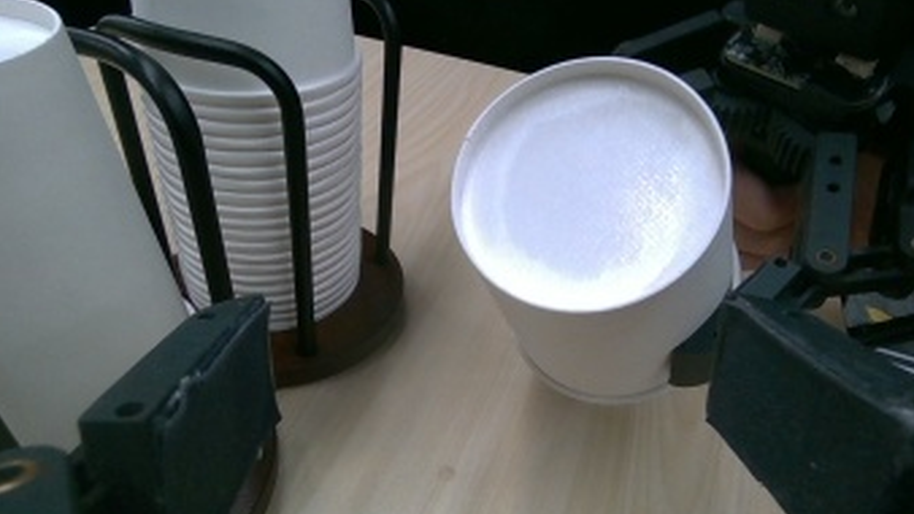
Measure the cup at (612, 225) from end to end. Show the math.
Physical size ≈ 6.9 cm
Endpoints: (527, 77), (680, 342)
Size in the image = √((680 − 527)² + (342 − 77)²) = 306 px
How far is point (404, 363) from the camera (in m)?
0.246
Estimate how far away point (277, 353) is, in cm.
22.9
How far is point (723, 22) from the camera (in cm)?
19.8
